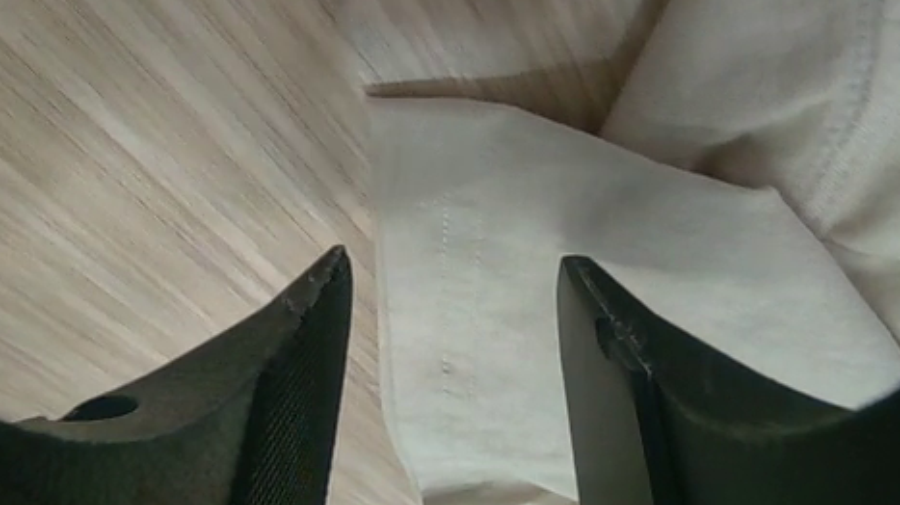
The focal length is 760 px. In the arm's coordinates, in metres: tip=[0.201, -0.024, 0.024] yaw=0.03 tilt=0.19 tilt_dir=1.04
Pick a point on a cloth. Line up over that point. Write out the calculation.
Cloth: pixel (866, 58)
Where the gripper would land: (452, 218)
Offset right in the picture ≈ 0.073 m
Offset up in the picture ≈ 0.042 m
Picture right, in the arm's axes = (cos(yaw), sin(yaw)) = (cos(0.03), sin(0.03)) = (1.000, 0.030)
Picture up, in the arm's axes = (-sin(yaw), cos(yaw)) = (-0.030, 1.000)
Move = offset right × picture right + offset up × picture up = 0.073 × (1.000, 0.030) + 0.042 × (-0.030, 1.000) = (0.072, 0.044) m
Target = tip + move = (0.201, -0.024) + (0.072, 0.044) = (0.273, 0.020) m
Length of the move = √(0.072² + 0.044²) = 0.084 m
Lined up to begin with (within 0.02 m)? 0.084 ≥ 0.02, so no
